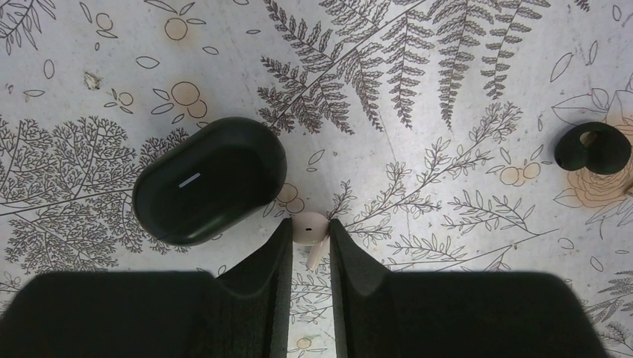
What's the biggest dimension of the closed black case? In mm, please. 66mm
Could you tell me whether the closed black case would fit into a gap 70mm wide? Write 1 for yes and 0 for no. 1
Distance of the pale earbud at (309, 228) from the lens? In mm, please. 147mm
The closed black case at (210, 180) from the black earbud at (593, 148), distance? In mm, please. 164mm
